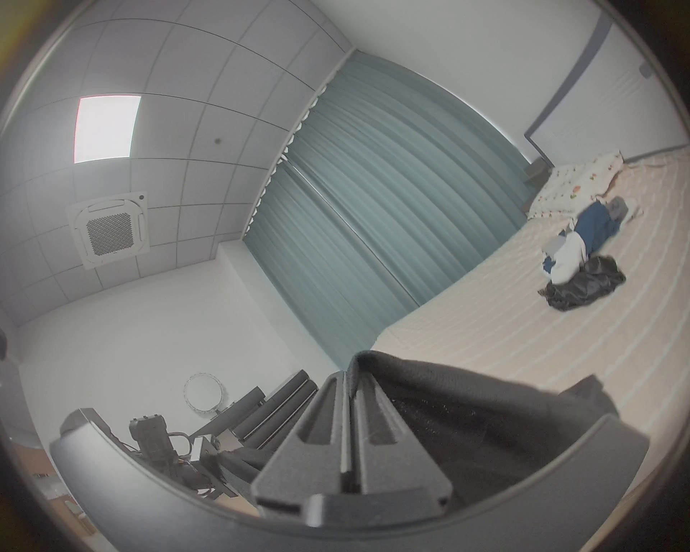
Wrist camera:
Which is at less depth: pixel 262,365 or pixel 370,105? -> Pixel 370,105.
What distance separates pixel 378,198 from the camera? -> Around 5.8 feet.
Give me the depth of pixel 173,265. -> Around 7.4 feet.
